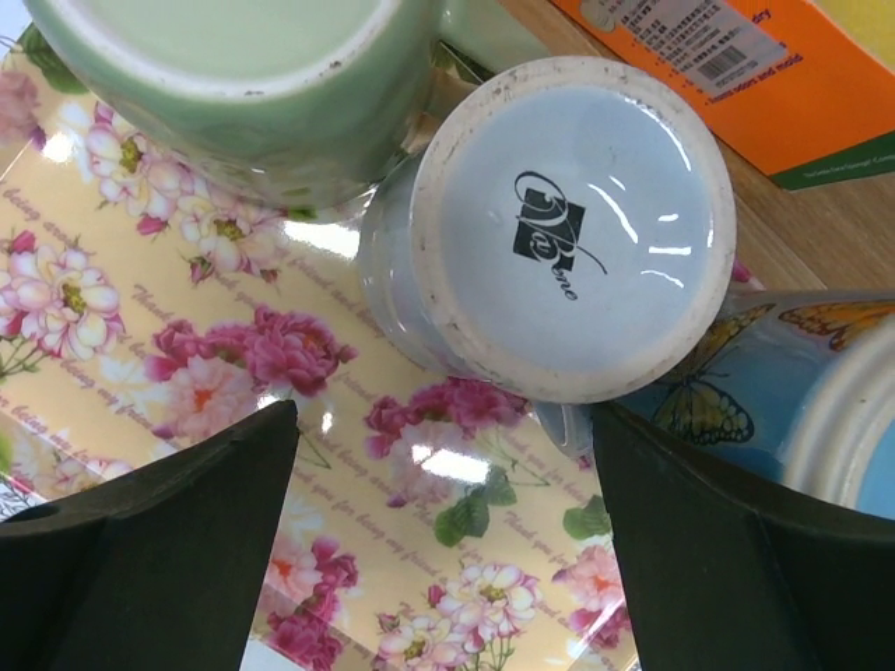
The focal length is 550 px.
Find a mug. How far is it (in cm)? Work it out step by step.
Location: (546, 257)
Edges: (441, 127), (679, 360)
Apparent size = √((679 − 441)² + (360 − 127)²) = 333 px
True size ≈ 6.4 cm
Distance = focal length × true size ÷ apparent size = 550 × 6.4 ÷ 333 = 10.6 cm
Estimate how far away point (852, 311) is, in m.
0.113
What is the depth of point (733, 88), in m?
0.163
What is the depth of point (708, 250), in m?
0.107
